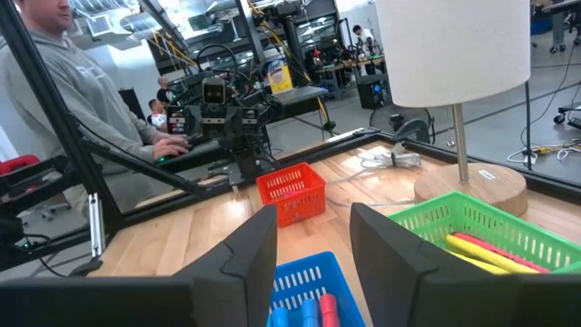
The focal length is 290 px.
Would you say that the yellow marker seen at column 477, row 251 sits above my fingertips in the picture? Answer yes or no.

No.

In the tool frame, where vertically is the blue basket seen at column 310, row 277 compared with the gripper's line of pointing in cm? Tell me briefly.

You need 17.2 centimeters down.

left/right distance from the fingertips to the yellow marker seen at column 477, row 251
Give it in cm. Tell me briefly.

18.7 centimeters right, approximately.

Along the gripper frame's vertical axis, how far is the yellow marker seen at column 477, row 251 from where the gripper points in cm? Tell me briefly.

Just 13.5 centimeters down.

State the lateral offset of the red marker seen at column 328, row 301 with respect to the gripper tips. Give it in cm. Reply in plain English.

For the red marker seen at column 328, row 301: 3.2 centimeters right.

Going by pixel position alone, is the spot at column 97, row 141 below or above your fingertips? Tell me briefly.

The spot at column 97, row 141 appears above the fingertips in the photo.

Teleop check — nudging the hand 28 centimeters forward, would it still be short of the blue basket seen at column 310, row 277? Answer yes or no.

No

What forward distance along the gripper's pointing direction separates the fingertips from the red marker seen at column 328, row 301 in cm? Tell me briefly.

It's 14.4 centimeters.

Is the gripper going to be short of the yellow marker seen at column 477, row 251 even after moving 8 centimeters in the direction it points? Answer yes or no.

Yes

